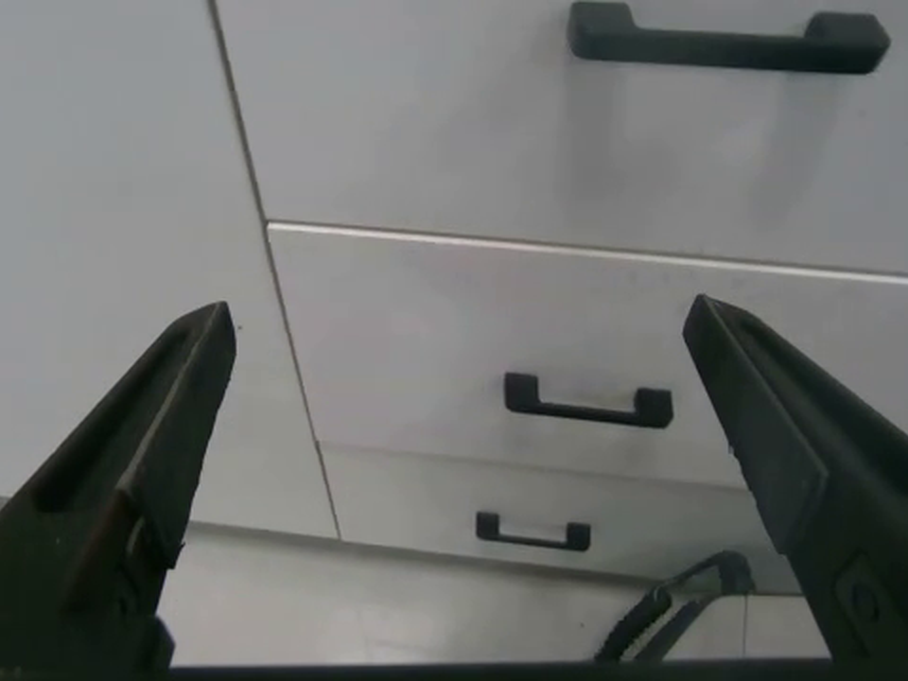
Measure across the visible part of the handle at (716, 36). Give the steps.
True span ≈ 10.5 cm
Edge pixels: (568, 30), (887, 45)
Apparent span = √((887 - 568)² + (45 - 30)²) = 319 px
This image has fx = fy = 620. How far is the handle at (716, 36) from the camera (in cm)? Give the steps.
Distance from the camera = focal length × true span / apparent span = 620 × 10.5 / 319 = 20.4 cm
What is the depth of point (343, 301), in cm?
34.7
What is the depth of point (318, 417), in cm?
44.2
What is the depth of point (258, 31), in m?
0.232
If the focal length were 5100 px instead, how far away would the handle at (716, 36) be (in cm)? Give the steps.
Distance from the camera = focal length × true span / apparent span = 5100 × 10.5 / 319 = 167.9 cm
